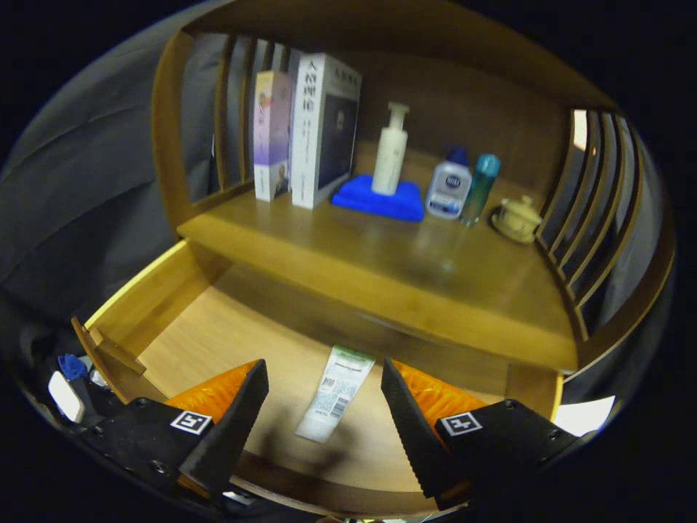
[INFO] line length the cream pump bottle seen at (390, 151) to the open wooden drawer seen at (152, 298): 40.9cm.
[INFO] closest to lens, the open wooden drawer seen at (152, 298) or the slim teal bottle seen at (480, 187): The open wooden drawer.
[INFO] the folded blue cloth seen at (378, 200) camera range: 33.0cm.
[INFO] line length the blue cap seen at (457, 155) to the folded blue cloth seen at (378, 200): 14.6cm.
[INFO] the cream pump bottle seen at (390, 151) z distance from camera: 32.3cm.
